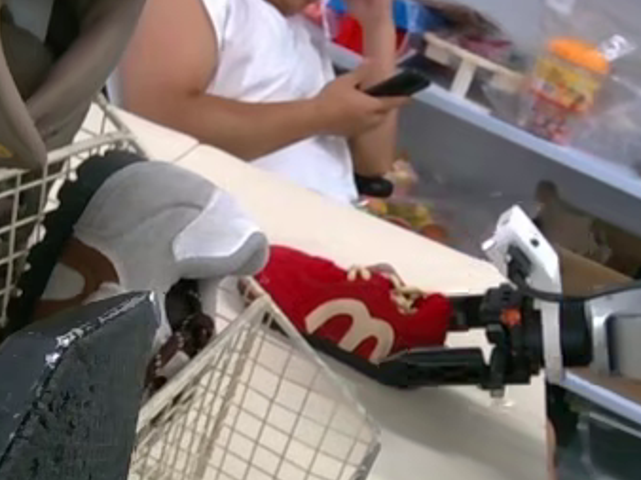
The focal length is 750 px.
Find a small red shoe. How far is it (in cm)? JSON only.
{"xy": [361, 312], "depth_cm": 52.4}
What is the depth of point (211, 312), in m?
0.276
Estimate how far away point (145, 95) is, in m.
0.943
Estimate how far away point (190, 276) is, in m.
0.245
